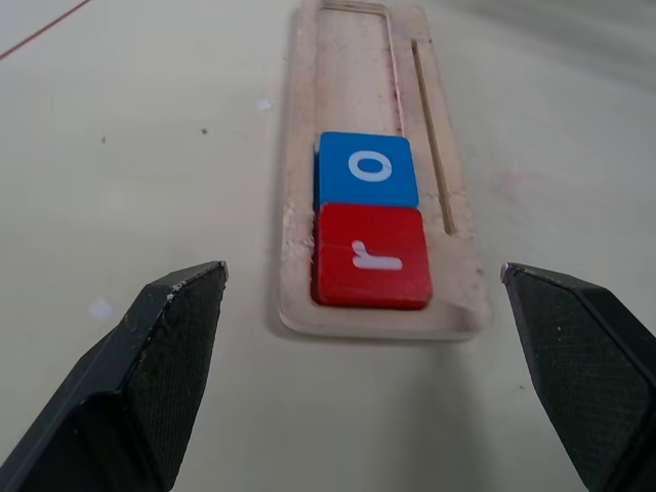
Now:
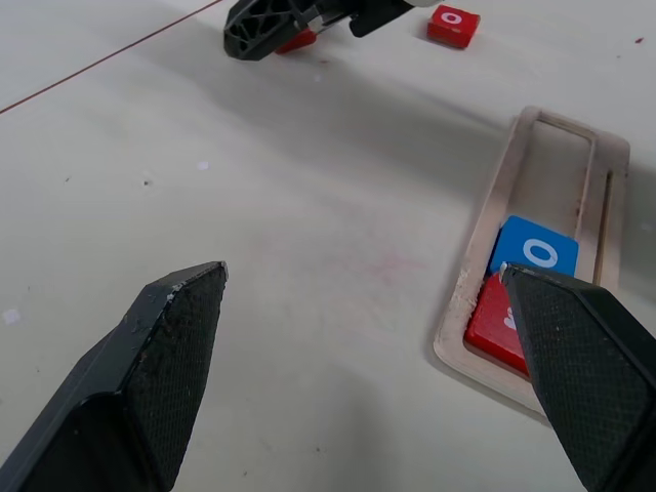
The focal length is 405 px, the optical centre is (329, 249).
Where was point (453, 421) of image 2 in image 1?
hidden
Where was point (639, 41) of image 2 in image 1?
out of view
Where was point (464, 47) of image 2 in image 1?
out of view
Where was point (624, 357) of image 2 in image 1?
on the gripper
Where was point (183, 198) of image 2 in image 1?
[228, 138]
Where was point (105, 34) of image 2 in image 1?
out of view
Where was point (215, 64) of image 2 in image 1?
out of view
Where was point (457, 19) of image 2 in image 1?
out of view
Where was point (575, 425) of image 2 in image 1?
on the gripper
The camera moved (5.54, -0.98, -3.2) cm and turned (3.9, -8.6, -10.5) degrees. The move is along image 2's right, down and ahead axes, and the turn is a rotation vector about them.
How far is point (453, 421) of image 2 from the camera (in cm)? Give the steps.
Same point in image 1: hidden, so can't triangulate
Depth ≈ 13.4 cm
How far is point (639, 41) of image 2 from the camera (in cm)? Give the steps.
Same point in image 1: out of view, so can't triangulate
Depth ≈ 30.1 cm
